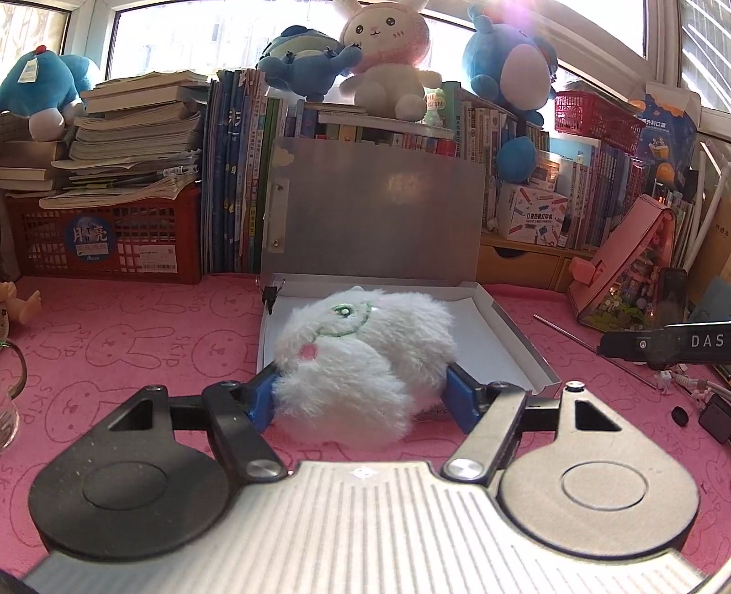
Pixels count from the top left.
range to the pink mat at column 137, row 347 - 30.3 cm
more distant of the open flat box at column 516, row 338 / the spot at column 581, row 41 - the spot at column 581, row 41
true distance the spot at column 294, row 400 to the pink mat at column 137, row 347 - 28.8 cm
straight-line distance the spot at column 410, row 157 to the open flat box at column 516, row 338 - 28.4 cm
